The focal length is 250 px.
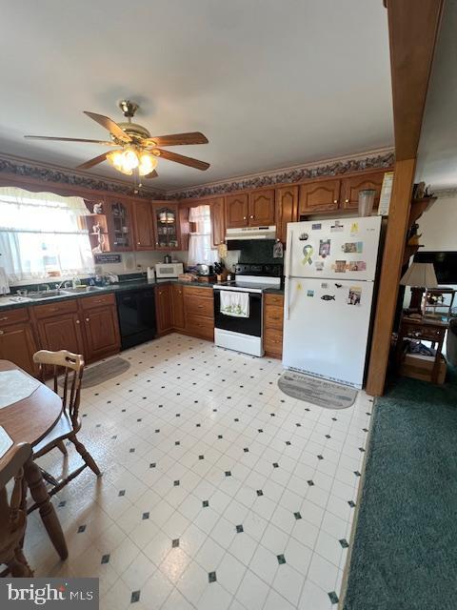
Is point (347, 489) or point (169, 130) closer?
point (347, 489)

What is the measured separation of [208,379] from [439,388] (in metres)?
2.39

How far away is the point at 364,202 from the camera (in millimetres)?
2268

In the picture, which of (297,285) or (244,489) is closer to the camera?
(244,489)

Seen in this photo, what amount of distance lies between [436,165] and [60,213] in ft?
15.8

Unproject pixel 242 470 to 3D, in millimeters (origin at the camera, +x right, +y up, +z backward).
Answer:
(94, -1128, -1692)

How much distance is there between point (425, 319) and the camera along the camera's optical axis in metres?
2.54

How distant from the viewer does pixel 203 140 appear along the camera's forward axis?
156cm

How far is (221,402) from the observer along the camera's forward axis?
95.0 inches

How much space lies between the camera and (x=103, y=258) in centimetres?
375

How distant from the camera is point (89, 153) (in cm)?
269

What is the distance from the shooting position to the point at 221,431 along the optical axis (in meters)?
2.04

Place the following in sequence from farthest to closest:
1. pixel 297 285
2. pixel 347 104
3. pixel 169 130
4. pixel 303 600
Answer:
pixel 297 285
pixel 169 130
pixel 347 104
pixel 303 600

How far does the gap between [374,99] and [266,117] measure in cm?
78

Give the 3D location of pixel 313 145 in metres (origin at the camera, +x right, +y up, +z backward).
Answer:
(0.87, 1.63, -2.54)

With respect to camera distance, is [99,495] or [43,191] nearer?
[99,495]

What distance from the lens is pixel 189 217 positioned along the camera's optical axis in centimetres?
427

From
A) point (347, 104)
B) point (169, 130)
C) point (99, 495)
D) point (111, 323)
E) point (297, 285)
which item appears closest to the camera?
point (99, 495)

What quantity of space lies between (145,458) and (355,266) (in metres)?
2.39

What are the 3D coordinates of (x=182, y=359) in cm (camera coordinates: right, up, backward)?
(-62, -73, -331)

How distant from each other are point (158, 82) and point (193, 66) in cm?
27

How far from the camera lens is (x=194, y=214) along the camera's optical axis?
4.23m

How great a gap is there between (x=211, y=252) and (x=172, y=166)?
1.49 m
